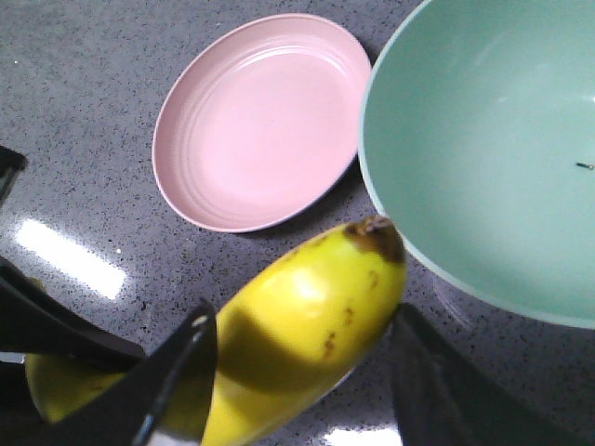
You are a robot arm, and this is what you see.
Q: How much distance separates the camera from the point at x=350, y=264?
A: ~4.1 inches
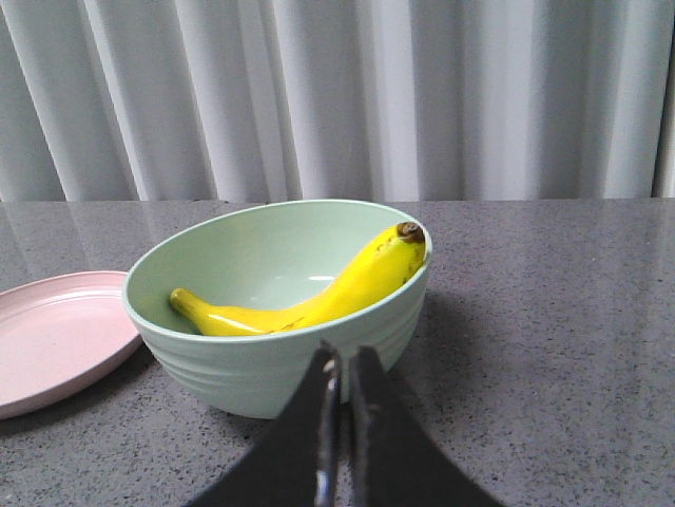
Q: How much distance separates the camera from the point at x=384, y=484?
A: ~2.6 inches
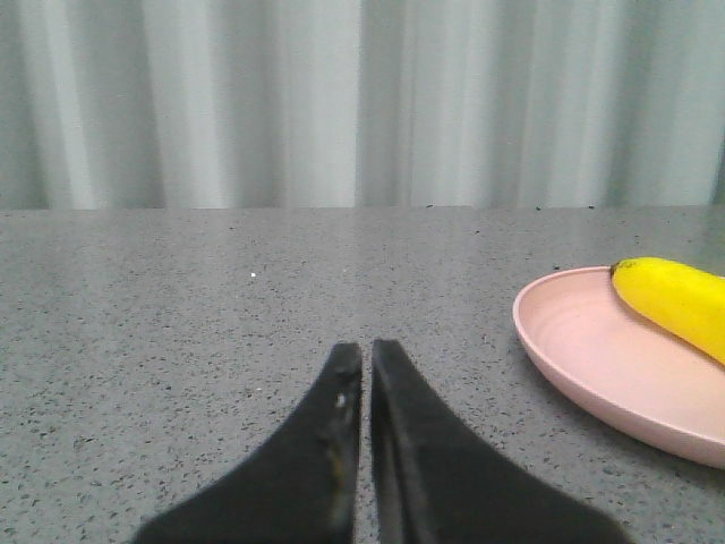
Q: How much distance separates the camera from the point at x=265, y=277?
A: ~17.7 inches
